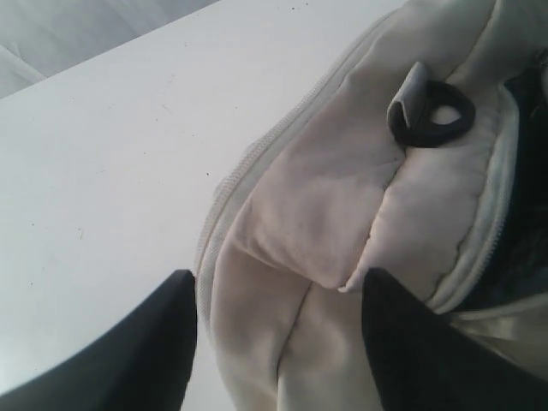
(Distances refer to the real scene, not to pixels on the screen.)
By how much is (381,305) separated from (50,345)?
15.27 inches

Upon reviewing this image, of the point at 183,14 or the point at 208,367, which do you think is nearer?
the point at 208,367

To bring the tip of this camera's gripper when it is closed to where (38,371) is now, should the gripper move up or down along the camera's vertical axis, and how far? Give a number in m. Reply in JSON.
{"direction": "down", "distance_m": 0.133}

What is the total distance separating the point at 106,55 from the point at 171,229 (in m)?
0.341

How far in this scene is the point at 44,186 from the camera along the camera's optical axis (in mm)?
516

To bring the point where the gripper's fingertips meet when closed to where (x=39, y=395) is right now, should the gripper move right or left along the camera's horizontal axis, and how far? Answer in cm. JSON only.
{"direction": "left", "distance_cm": 3.6}

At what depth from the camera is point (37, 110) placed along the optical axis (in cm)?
61.1

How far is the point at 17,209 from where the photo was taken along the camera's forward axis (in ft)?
1.678

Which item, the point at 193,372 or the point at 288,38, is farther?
the point at 288,38

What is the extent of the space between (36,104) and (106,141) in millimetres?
191

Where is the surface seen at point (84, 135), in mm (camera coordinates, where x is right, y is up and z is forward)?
(-238, 64, 537)

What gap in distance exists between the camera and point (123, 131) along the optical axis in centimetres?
51.1

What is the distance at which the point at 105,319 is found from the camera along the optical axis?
0.382 m

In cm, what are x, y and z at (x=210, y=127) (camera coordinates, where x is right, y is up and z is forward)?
(-6.8, 6.4, 45.7)

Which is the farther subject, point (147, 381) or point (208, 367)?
point (208, 367)

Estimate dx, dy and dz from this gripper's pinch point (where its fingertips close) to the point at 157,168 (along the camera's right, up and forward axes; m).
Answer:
(-0.126, 0.052, 0.336)

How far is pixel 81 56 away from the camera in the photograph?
725mm

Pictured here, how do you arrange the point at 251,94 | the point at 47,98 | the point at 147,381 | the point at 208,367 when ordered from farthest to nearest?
1. the point at 47,98
2. the point at 251,94
3. the point at 208,367
4. the point at 147,381

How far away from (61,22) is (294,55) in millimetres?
431

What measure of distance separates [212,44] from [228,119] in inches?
5.13

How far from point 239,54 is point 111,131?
182 mm

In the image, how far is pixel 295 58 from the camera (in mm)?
458

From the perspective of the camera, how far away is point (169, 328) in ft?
0.305

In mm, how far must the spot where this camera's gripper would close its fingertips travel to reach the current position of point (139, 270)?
307

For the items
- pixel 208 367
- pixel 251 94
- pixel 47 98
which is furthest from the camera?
pixel 47 98

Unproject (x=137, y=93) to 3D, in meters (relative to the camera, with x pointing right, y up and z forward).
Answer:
(-0.172, 0.118, 0.538)

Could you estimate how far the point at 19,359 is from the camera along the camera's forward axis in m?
0.394
